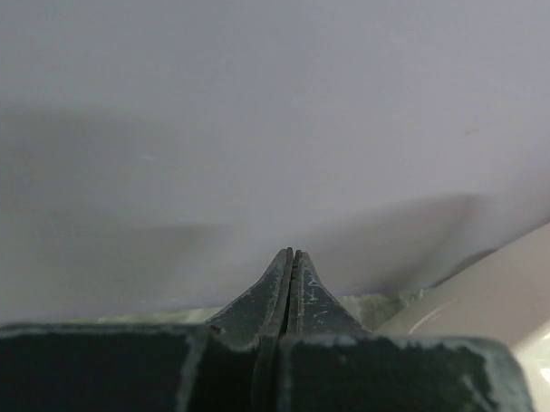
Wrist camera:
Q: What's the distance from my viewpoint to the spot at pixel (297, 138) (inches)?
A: 7.3 inches, roughly.
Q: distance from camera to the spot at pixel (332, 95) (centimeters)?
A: Approximately 16.6 centimeters.
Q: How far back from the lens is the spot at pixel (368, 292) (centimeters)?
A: I'd estimate 39.4 centimeters.
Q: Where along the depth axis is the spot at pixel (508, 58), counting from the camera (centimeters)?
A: It's roughly 17.1 centimeters from the lens.
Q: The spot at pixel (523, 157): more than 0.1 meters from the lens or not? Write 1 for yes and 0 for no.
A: 1
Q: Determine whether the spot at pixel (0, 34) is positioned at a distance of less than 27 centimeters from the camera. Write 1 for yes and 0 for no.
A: 1
